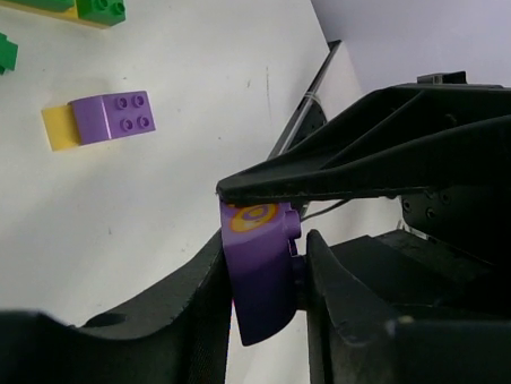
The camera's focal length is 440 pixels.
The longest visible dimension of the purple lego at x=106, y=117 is 5 cm.
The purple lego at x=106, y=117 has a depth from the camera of 31 cm.
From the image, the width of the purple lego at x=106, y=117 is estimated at 3 cm.
